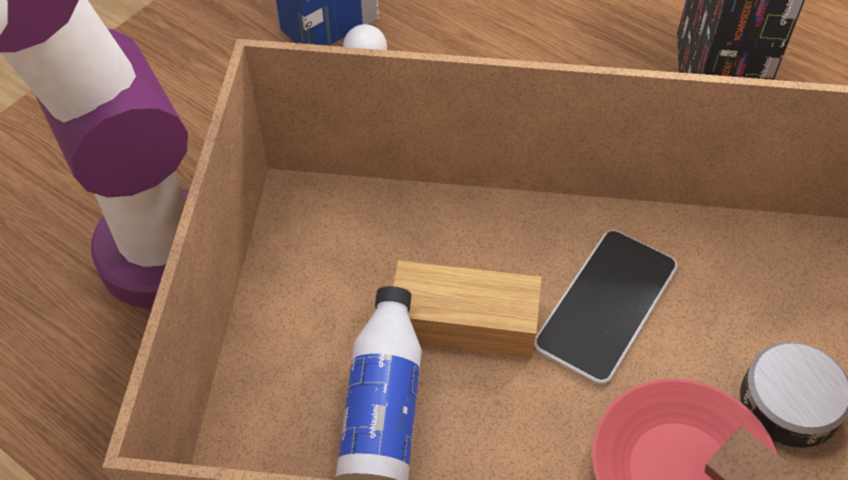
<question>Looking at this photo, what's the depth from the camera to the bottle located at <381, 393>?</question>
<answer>79 centimetres</answer>
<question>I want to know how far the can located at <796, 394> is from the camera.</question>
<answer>83 centimetres</answer>
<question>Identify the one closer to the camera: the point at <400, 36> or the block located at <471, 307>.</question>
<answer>The block located at <471, 307></answer>
